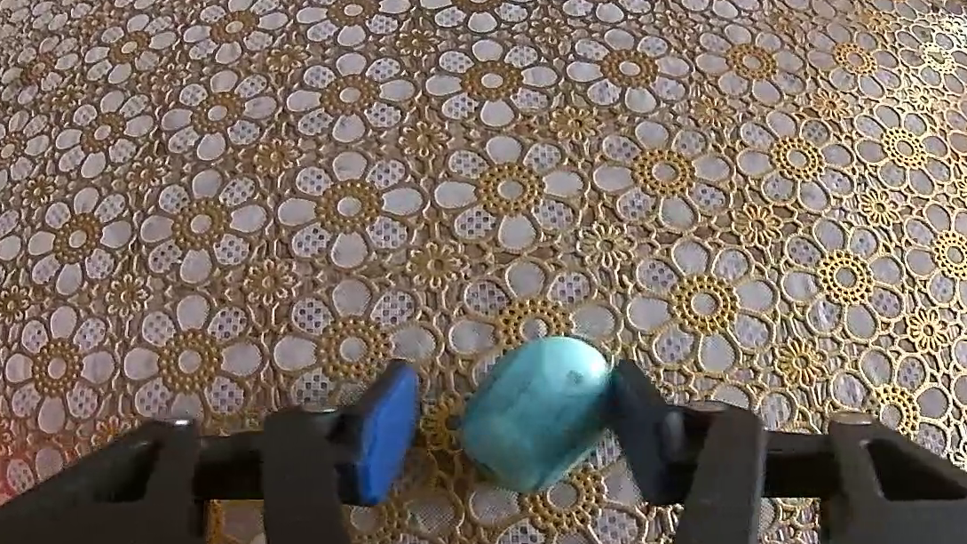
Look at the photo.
[INFO] the small turquoise block at [531, 420] grasp width: 3.9 cm
[INFO] the small turquoise block at [531, 420] depth estimate: 14.4 cm
